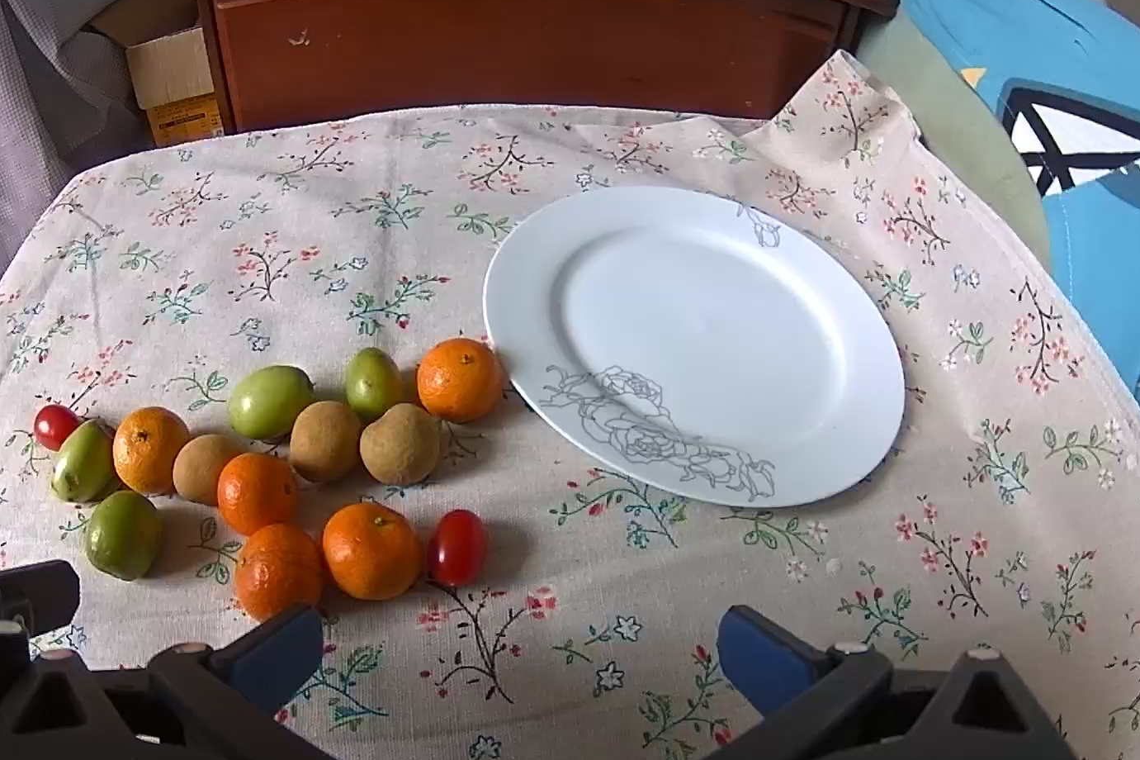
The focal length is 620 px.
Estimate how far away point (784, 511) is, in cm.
22.9
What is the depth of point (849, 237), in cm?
33.6
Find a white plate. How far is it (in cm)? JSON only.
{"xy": [676, 333], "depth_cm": 27.4}
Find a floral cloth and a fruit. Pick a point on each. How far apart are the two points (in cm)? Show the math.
Floral cloth: at (1020, 520), depth ~ 22.9 cm
Fruit: at (369, 545), depth ~ 18.5 cm
Difference in the image plane ~ 29.4 cm
Depth difference = 22.9 - 18.5 = 4.4 cm
Distance = sqrt(difference in the image plane**2 + depth difference**2) = sqrt(29.4**2 + 4.4**2) = 29.7 cm
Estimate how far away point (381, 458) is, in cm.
21.1
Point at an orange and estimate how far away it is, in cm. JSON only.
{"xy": [259, 486], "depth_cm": 19.2}
